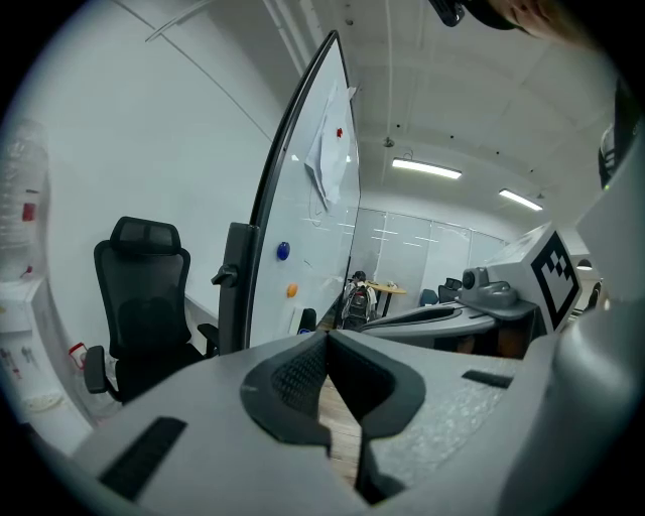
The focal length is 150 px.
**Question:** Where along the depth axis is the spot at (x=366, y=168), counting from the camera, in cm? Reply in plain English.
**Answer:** The spot at (x=366, y=168) appears at a camera distance of 338.7 cm.

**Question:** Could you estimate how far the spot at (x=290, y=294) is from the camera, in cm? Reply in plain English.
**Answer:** The spot at (x=290, y=294) appears at a camera distance of 28.5 cm.

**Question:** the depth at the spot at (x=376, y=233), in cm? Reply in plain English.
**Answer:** The spot at (x=376, y=233) lies at roughly 335.8 cm from the camera.

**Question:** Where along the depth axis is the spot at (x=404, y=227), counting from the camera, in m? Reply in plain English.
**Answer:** From the viewpoint of this photo, the spot at (x=404, y=227) is 3.219 m away.

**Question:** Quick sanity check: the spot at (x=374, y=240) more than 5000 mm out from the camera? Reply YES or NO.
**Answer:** NO

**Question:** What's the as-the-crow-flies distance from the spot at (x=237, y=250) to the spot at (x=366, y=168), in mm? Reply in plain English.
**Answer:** The spot at (x=237, y=250) and the spot at (x=366, y=168) are 4067 mm apart.

